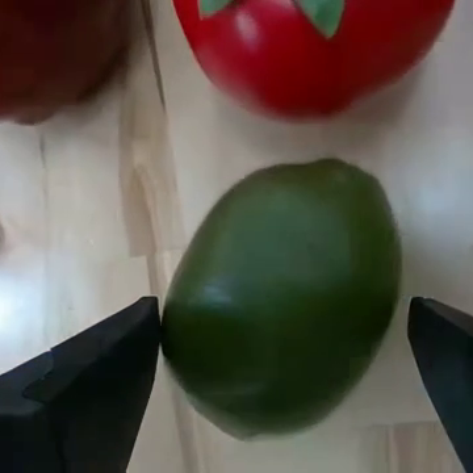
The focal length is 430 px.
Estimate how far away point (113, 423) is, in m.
0.078
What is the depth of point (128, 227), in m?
0.157
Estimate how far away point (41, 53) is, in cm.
12.5
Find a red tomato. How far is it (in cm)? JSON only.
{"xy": [313, 53], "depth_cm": 8.7}
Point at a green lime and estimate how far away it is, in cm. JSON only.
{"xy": [284, 296], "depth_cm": 8.9}
